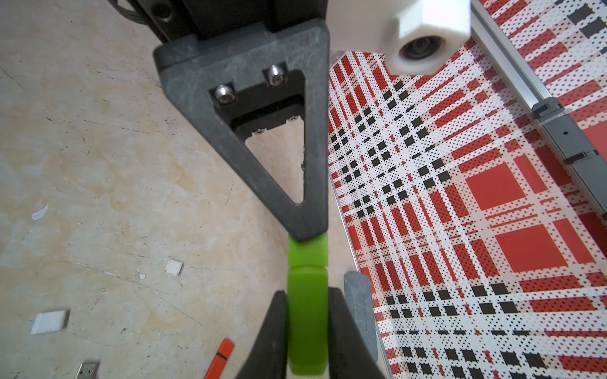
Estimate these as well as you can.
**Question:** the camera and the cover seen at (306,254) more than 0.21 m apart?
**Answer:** nope

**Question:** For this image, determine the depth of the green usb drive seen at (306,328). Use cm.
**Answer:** Close to 9.2 cm.

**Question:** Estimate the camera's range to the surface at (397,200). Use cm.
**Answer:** Maybe 55.7 cm.

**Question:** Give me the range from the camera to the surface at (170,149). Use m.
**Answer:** Somewhere near 0.354 m.

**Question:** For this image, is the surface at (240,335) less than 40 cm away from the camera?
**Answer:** yep

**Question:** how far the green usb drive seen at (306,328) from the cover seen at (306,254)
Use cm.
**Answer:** They're about 3.0 cm apart.

